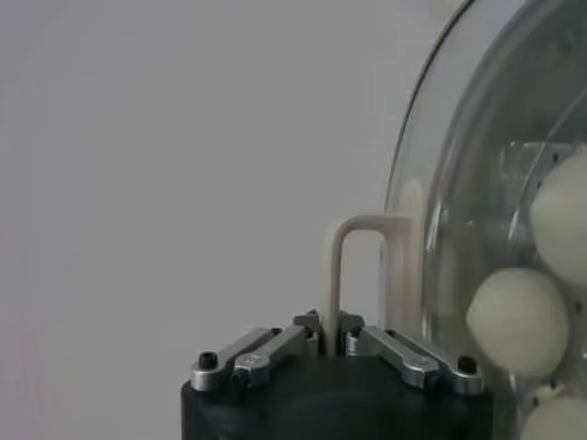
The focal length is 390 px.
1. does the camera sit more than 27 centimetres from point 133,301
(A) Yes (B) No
(A) Yes
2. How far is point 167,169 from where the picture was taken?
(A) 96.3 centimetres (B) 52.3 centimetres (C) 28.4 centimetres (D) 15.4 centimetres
(B) 52.3 centimetres
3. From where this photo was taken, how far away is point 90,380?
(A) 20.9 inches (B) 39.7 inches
(A) 20.9 inches
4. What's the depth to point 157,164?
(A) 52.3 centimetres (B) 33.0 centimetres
(A) 52.3 centimetres
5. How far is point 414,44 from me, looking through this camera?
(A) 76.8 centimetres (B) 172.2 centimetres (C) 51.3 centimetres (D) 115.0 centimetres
(C) 51.3 centimetres
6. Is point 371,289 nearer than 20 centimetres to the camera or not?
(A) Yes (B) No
(B) No
